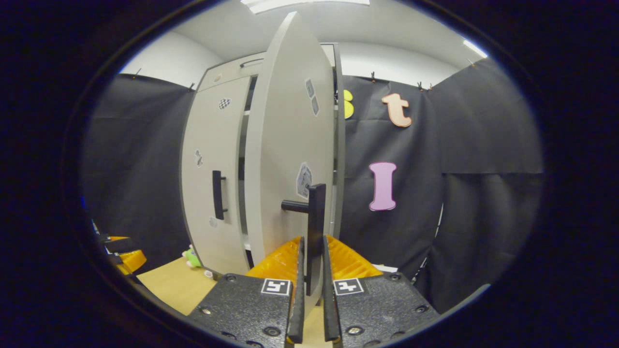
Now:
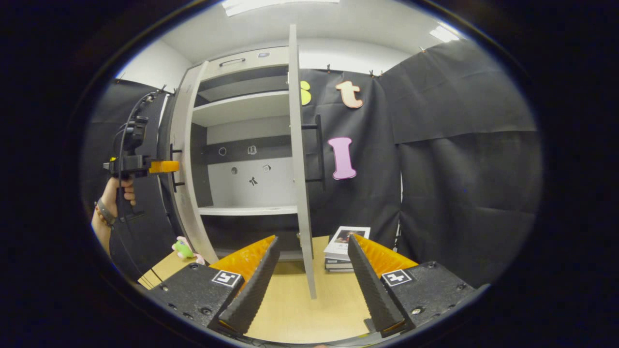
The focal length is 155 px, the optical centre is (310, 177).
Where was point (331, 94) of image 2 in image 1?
[376, 108]
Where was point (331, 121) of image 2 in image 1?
[374, 141]
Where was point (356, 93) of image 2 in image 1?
[404, 108]
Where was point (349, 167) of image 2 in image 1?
[389, 198]
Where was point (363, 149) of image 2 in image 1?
[407, 177]
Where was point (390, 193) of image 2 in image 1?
[427, 227]
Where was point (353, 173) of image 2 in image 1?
[392, 204]
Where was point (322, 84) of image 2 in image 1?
[366, 95]
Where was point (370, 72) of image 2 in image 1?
[419, 85]
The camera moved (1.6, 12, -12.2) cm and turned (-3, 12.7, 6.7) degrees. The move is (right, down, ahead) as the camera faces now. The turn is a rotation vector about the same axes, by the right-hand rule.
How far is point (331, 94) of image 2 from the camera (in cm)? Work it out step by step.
Match in image 1: (376, 108)
Lens distortion: too large to triangulate
Depth ≈ 99.4 cm
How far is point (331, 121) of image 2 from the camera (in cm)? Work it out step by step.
Match in image 1: (374, 141)
Lens distortion: too large to triangulate
Depth ≈ 100.2 cm
